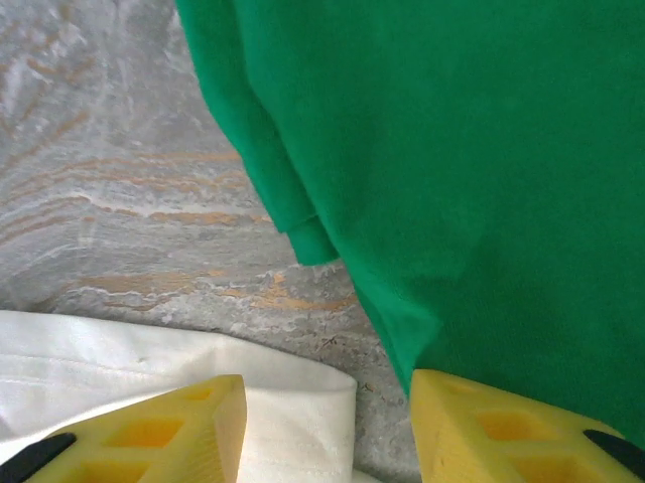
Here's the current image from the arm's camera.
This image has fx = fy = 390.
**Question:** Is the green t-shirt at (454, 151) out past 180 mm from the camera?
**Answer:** No.

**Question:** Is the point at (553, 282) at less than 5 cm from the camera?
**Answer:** No.

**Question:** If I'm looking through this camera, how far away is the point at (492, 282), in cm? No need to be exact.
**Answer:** 8 cm.

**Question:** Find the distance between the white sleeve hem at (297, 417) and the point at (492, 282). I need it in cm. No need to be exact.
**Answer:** 7 cm.

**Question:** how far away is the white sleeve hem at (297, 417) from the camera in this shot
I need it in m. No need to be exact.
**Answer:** 0.11 m.

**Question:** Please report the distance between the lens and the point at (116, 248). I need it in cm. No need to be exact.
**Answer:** 13 cm.

